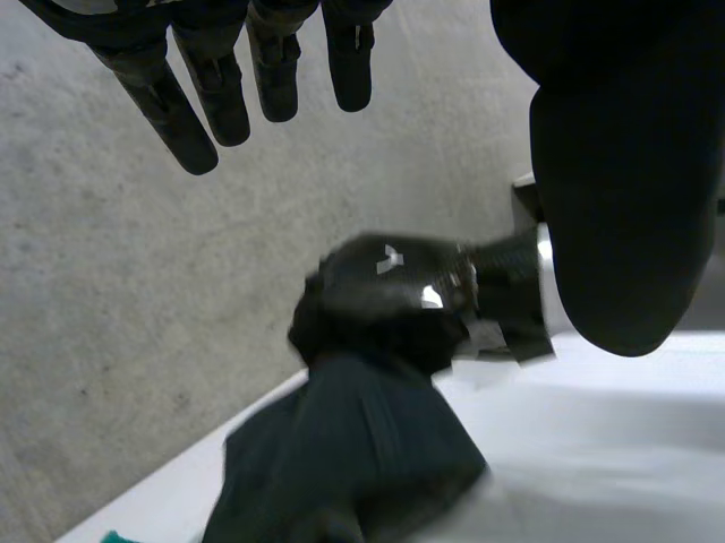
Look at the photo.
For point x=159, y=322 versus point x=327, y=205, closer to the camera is point x=159, y=322.
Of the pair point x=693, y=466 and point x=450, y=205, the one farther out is point x=450, y=205.
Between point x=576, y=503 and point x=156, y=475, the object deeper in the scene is point x=156, y=475.
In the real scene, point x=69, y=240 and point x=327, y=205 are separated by 19.3 inches, point to point.
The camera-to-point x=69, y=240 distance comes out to 23.6 inches.
